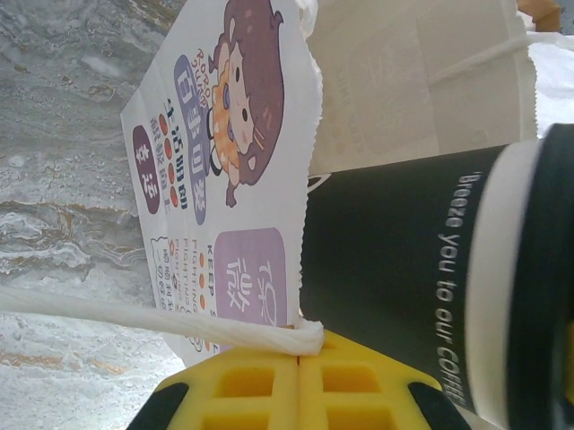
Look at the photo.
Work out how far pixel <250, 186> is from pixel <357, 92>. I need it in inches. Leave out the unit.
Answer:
5.7
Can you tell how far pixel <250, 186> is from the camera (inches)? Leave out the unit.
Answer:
4.5
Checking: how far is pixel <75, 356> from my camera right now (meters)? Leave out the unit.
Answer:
0.301
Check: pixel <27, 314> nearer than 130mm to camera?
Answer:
No.
